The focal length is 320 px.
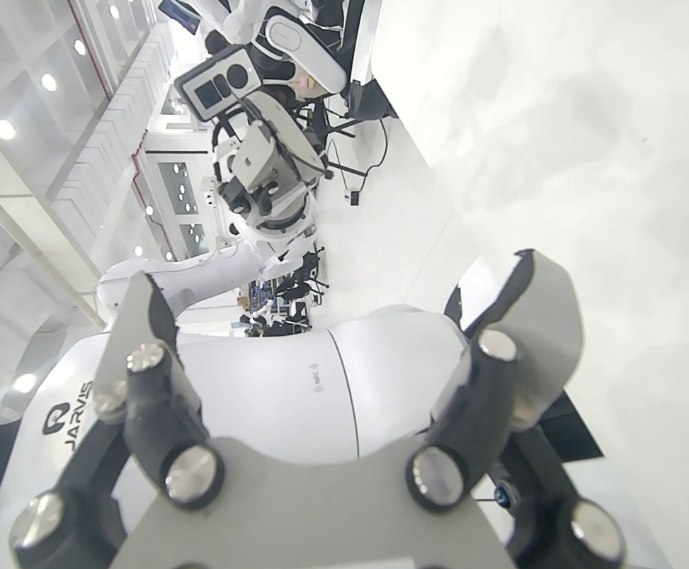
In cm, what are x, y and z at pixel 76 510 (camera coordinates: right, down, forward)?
(-5.3, 4.4, 6.8)

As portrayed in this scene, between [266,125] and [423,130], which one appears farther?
[423,130]

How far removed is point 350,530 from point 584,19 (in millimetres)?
277

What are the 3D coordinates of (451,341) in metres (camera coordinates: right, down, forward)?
(0.156, 0.080, 0.470)

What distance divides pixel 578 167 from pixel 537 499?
0.207 metres

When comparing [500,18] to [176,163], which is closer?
[500,18]

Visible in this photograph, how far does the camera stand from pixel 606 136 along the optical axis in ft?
0.586

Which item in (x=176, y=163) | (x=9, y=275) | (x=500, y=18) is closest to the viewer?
(x=500, y=18)

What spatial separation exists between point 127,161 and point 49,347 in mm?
2441

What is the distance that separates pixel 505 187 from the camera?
26.5 cm

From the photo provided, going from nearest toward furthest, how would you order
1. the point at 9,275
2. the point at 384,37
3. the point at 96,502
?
1. the point at 96,502
2. the point at 384,37
3. the point at 9,275

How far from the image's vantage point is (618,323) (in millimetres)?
189

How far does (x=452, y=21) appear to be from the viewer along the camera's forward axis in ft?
0.964

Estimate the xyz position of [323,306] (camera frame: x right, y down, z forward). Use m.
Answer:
(-0.226, 0.219, 3.562)

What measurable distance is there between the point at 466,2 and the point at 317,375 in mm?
448

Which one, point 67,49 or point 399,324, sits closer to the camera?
point 399,324

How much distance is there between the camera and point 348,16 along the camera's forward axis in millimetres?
1208

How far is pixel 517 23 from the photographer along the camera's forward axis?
0.221 metres

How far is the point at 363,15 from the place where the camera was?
118.0 cm

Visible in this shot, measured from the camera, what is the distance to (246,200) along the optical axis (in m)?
0.224

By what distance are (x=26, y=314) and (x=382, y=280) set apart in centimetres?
404.2

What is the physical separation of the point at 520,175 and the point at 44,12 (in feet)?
16.935

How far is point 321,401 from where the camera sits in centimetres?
42.0
